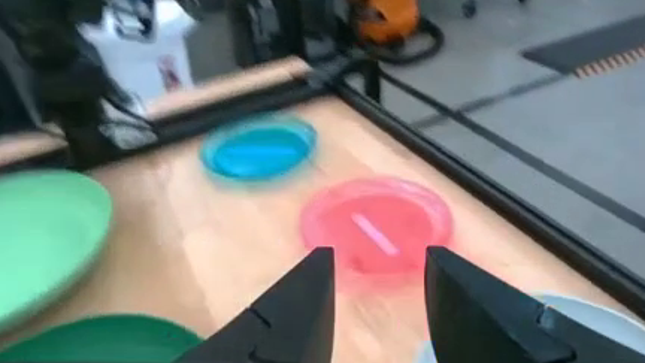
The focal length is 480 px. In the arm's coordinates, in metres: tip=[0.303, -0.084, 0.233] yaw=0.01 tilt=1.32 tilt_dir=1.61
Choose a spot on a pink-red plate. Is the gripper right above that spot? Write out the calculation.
Pink-red plate: at (376, 217)
Where the gripper would land: below the image
Error right in the image ≈ 0.011 m
Error up in the image ≈ 0.318 m
Image right, in the arm's axes = (cos(yaw), sin(yaw)) = (cos(0.01), sin(0.01)) = (1.000, 0.010)
Image up, in the arm's axes = (-sin(yaw), cos(yaw)) = (-0.010, 1.000)
Move = error right × image right + error up × image up = 0.011 × (1.000, 0.010) + 0.318 × (-0.010, 1.000) = (0.008, 0.318) m
Target = tip + move = (0.303, -0.084) + (0.008, 0.318) = (0.311, 0.234) m
Length of the move = √(0.008² + 0.318²) = 0.318 m
Lined up (within 0.02 m)? 0.318 ≥ 0.02, so no
